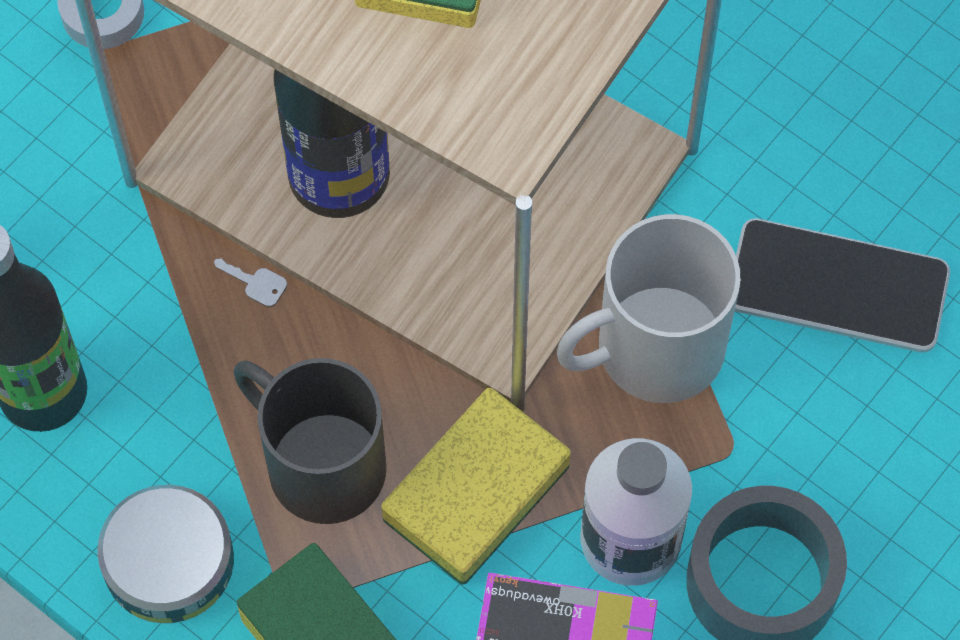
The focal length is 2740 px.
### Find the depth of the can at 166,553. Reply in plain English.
It's 1.74 meters away.

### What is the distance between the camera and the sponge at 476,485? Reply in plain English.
Approximately 1.77 meters.

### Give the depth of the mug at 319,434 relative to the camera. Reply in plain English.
Somewhere near 1.81 meters.

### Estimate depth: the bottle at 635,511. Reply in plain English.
Roughly 1.67 meters from the viewpoint.

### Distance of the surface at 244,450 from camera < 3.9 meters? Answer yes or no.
Yes.

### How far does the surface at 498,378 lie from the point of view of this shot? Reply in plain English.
Estimated at 1.81 meters.

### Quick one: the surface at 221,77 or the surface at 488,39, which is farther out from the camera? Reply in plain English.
It's the surface at 221,77.

